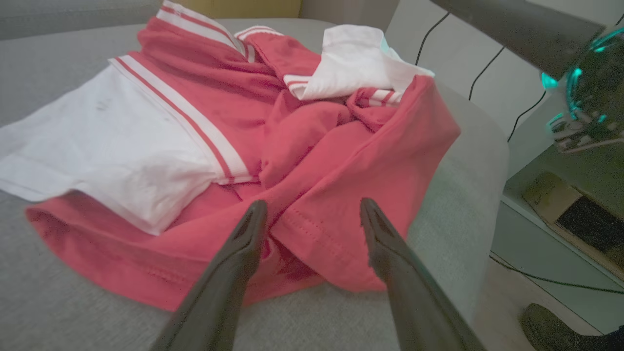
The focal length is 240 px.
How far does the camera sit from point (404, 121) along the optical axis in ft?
0.491

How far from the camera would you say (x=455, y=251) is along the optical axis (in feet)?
0.733

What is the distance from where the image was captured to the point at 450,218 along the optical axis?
249 mm

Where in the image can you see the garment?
(312, 146)

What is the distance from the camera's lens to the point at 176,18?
165mm

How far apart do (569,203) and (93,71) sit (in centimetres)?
92.3

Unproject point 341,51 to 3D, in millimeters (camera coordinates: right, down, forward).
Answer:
(25, -116, 203)

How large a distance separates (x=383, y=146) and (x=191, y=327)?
0.407 ft

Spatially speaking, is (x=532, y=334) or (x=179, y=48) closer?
(x=179, y=48)

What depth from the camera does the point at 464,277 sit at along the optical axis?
208mm

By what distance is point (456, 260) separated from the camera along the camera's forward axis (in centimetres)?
21.7

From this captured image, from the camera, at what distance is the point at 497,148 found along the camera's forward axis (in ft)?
1.228

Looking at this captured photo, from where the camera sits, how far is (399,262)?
0.075m

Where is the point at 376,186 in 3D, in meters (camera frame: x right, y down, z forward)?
(0.039, 0.000, 0.145)

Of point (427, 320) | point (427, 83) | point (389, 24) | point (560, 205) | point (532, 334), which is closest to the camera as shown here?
point (427, 320)

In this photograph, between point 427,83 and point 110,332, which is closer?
point 110,332

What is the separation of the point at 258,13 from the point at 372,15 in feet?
1.029

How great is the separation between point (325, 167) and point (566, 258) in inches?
32.66
